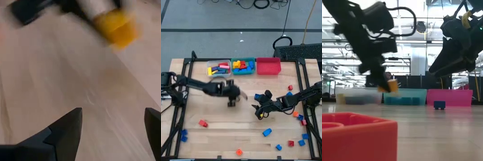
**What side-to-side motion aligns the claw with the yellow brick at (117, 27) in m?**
0.010 m right

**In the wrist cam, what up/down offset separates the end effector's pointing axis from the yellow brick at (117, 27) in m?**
0.056 m up

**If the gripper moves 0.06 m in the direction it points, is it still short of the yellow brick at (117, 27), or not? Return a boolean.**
True

